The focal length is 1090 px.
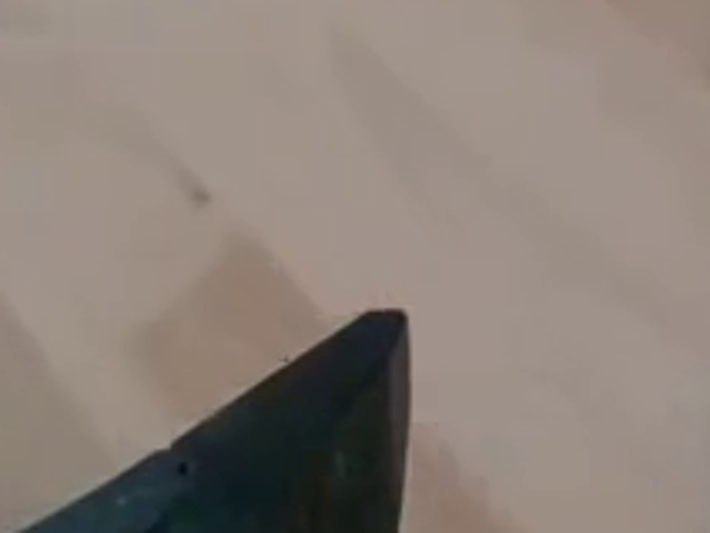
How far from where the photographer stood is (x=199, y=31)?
0.264m

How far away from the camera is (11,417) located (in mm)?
240

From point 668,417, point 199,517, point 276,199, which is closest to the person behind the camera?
point 199,517

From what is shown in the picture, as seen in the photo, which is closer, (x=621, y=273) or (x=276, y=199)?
(x=621, y=273)

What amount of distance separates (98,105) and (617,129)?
0.397 feet

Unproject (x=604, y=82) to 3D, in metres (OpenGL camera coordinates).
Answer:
(0.054, 0.040, -0.228)

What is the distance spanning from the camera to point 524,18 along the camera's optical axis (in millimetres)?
240

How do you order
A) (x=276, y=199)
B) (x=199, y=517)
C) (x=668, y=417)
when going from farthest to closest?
(x=276, y=199) > (x=668, y=417) > (x=199, y=517)

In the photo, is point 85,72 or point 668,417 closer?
point 668,417

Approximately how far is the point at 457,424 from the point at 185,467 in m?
0.140

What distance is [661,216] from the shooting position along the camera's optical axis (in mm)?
213

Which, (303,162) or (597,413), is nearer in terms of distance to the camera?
(597,413)

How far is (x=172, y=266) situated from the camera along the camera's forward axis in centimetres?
24.2

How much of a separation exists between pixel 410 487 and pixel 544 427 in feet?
0.090

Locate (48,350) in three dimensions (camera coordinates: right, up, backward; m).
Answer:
(-0.062, -0.017, -0.243)

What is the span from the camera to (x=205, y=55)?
0.856ft

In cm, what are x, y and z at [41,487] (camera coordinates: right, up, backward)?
(-6.0, -4.3, -23.2)

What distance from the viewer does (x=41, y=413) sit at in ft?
0.781

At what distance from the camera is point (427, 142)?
23.5cm

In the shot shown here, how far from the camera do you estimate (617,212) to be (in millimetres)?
216

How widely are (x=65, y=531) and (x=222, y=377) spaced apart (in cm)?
16.1

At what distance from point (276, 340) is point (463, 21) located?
8.2 centimetres
